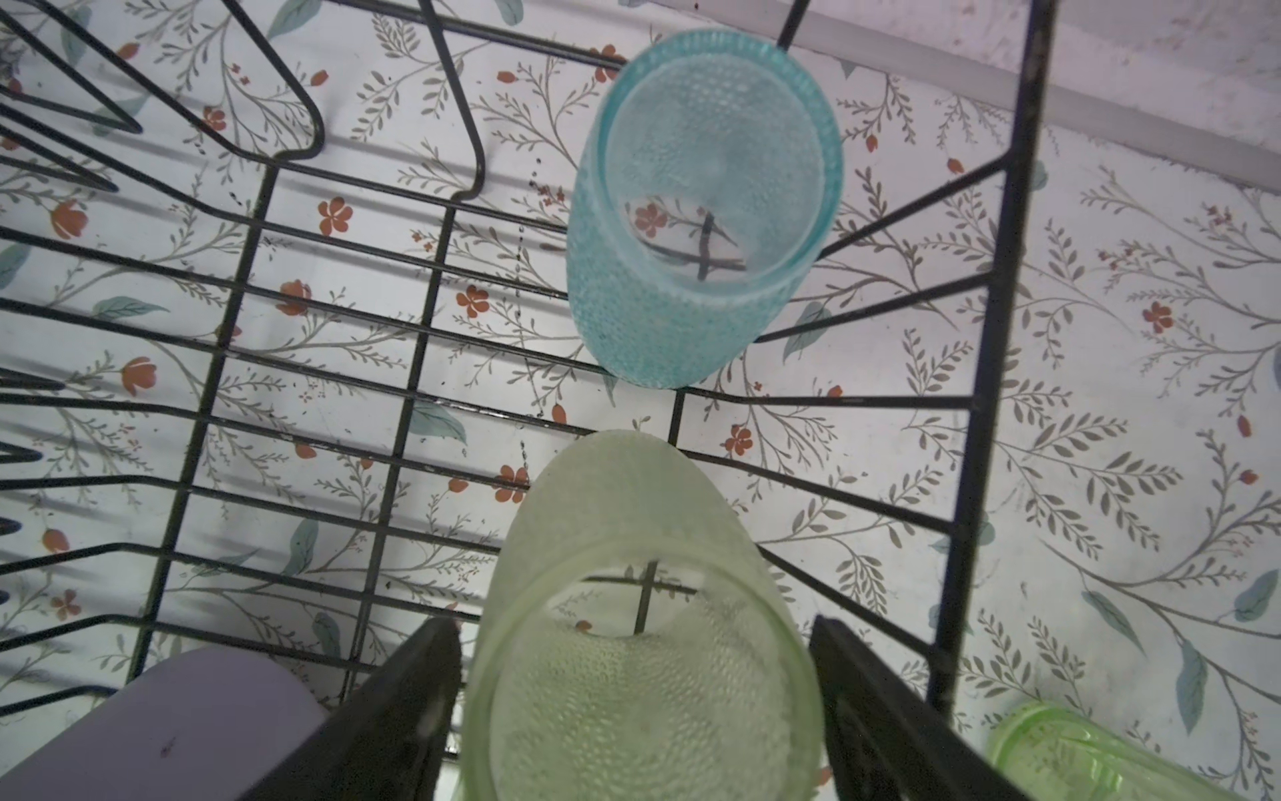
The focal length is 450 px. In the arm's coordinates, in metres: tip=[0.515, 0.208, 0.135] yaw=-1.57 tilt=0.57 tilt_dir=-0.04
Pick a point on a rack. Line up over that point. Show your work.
Rack: at (1021, 157)
Going straight down, the gripper lands at: (623, 533)
Gap right in the picture ≈ 0.084 m
Gap up in the picture ≈ 0.098 m
Picture right, in the arm's axes = (cos(yaw), sin(yaw)) = (cos(-1.57), sin(-1.57)) = (0.001, -1.000)
Picture up, in the arm's axes = (-sin(yaw), cos(yaw)) = (1.000, 0.001)
Move = gap right · picture right + gap up · picture up = 0.084 · (0.001, -1.000) + 0.098 · (1.000, 0.001) = (0.098, -0.084) m
Target = tip + move = (0.515, 0.208) + (0.098, -0.084) = (0.613, 0.124) m
Distance to move = √(0.098² + (-0.084)²) = 0.129 m
Already lined up (within 0.02 m)? 0.129 ≥ 0.02, so no
